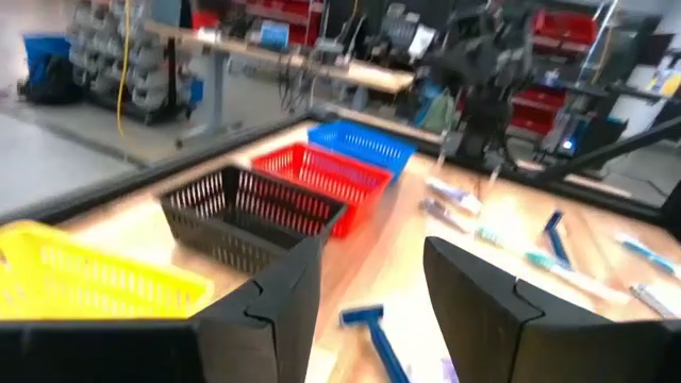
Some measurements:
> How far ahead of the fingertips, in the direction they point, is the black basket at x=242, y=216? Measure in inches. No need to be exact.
11 inches
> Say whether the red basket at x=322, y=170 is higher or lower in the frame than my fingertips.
higher
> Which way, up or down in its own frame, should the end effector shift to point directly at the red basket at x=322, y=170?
down
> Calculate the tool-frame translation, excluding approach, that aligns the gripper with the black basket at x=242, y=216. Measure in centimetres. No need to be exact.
13 centimetres to the left, 10 centimetres down
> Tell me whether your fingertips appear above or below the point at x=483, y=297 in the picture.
above
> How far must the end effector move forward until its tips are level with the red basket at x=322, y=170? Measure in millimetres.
364 millimetres
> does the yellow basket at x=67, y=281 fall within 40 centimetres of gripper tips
yes
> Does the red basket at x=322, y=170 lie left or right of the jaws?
left
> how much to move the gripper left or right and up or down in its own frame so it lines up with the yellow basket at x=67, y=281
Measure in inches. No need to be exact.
8 inches to the left, 3 inches down
